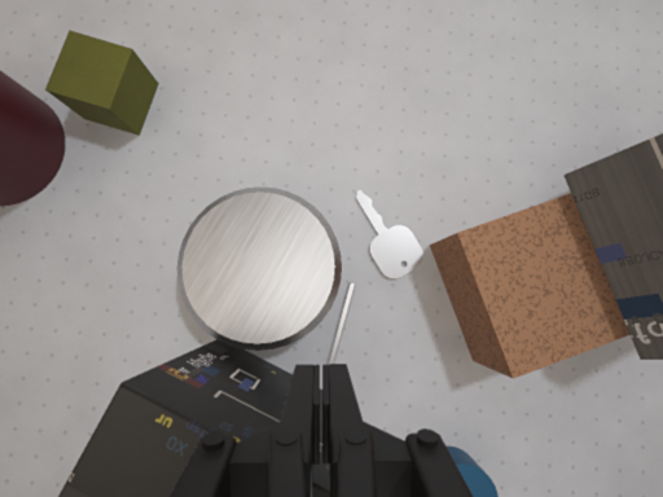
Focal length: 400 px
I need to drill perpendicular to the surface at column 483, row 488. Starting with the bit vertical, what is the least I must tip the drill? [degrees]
0

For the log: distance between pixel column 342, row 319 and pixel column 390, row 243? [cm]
5.3

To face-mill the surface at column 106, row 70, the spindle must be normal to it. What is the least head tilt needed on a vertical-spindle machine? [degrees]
0

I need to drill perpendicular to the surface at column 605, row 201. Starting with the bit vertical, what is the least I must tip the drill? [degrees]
60

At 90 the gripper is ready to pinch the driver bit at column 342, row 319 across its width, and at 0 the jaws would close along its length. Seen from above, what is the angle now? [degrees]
74

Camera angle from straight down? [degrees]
7

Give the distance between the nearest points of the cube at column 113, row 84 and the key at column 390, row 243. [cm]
13.8

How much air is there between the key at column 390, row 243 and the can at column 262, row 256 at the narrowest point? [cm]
2.0

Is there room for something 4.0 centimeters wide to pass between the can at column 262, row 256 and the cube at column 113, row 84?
yes

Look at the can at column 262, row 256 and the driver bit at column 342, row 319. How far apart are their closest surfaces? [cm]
0.7

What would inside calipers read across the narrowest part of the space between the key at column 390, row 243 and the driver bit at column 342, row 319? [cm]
1.7

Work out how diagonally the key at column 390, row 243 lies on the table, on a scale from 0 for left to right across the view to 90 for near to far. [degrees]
59

